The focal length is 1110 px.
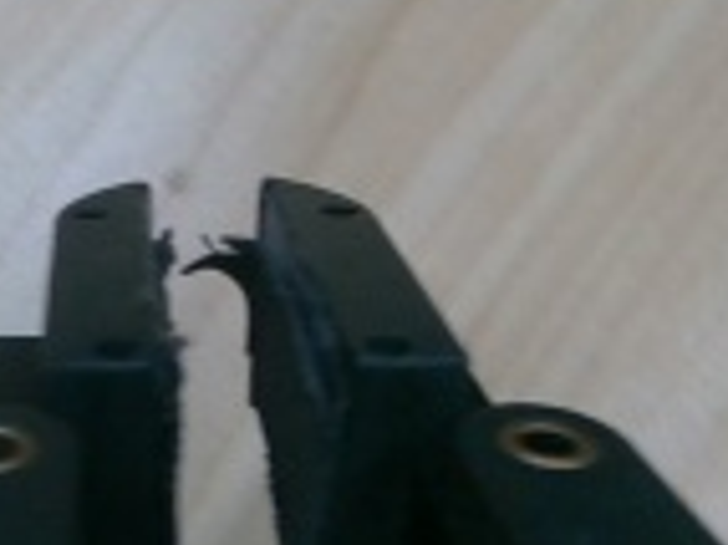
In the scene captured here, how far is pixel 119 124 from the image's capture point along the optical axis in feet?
0.514

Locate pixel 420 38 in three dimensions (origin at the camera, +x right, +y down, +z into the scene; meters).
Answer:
(0.007, -0.035, 0.174)

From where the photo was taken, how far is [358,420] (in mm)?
83

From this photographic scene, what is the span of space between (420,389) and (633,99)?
0.105 metres

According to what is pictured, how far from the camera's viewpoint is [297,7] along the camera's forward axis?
0.172 metres

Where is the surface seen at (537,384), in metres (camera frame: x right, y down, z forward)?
(0.021, 0.015, 0.152)

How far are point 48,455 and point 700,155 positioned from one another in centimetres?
12.7

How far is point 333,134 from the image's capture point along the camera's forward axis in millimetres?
163

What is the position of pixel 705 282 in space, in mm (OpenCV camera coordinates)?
(45, 2, 164)

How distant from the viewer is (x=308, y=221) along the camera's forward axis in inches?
4.13

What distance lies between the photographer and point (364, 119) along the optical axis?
0.165 m

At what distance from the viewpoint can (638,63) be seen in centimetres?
17.9

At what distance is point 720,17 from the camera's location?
187 mm

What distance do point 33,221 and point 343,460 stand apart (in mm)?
80

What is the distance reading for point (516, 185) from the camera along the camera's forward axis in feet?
0.541
